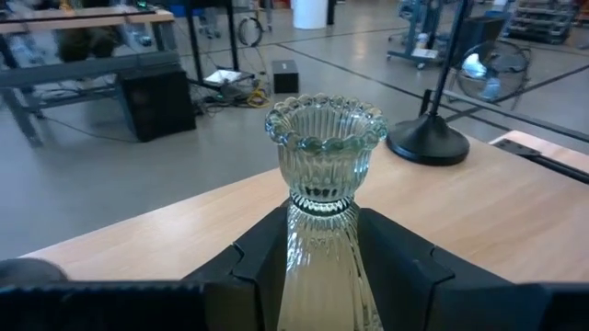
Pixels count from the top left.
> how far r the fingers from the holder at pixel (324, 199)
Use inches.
0.6 inches, roughly.
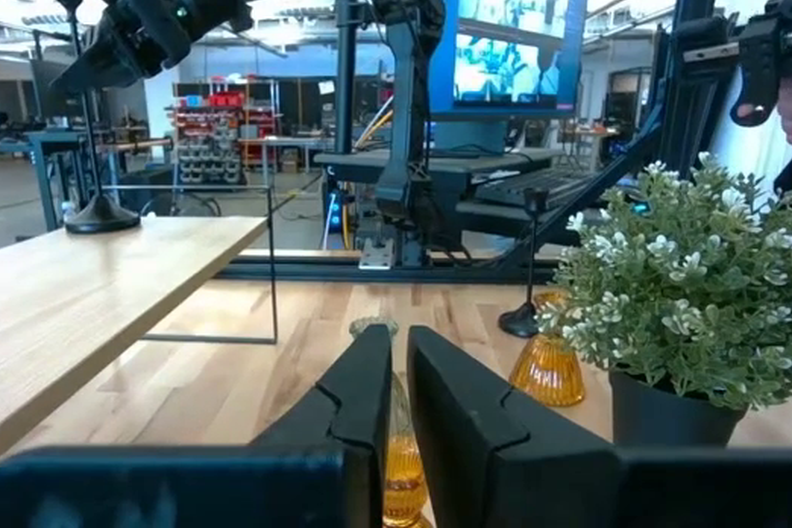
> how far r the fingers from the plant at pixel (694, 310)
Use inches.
9.3 inches, roughly.
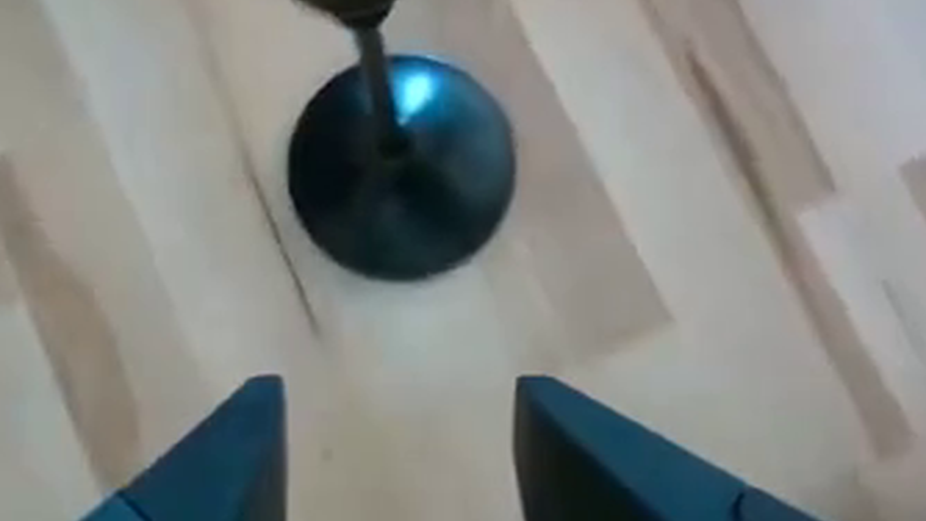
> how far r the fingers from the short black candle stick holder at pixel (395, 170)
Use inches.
6.6 inches, roughly.
